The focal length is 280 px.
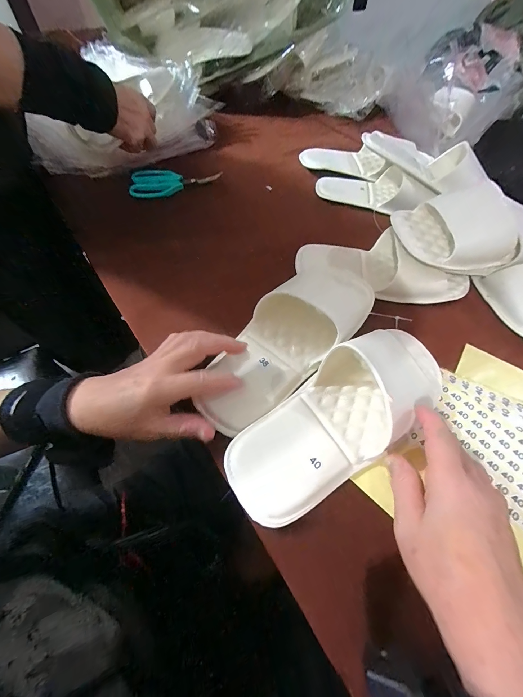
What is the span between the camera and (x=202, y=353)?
256 millimetres

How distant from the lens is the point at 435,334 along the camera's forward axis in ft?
1.18

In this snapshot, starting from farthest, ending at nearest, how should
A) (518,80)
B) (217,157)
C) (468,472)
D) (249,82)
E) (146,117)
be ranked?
(518,80) → (249,82) → (217,157) → (146,117) → (468,472)

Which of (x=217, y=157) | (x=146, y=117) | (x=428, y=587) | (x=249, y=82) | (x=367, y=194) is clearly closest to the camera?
(x=428, y=587)

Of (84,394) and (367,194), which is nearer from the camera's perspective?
(84,394)

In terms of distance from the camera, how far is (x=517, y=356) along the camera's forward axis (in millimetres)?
343

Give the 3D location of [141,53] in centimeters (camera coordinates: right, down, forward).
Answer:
(-26.4, -64.9, 61.8)

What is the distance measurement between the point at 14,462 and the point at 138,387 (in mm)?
529

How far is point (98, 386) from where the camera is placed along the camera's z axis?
255 millimetres

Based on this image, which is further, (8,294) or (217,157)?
(8,294)

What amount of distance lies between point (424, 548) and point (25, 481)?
0.69m

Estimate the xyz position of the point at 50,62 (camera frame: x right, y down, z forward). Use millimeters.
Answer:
(-240, -326, 320)

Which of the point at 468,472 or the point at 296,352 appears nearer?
the point at 468,472

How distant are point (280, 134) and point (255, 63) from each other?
14.9cm

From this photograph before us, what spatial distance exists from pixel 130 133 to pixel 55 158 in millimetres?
151

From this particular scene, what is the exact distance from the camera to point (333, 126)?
0.65 metres

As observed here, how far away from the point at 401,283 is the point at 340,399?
178mm

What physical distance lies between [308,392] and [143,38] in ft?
2.89

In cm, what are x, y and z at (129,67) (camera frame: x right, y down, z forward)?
(-29.8, -63.5, 63.6)

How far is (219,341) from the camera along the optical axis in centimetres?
25.9

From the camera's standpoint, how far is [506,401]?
305 mm

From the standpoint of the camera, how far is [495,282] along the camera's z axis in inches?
14.38

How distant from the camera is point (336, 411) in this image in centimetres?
27.6
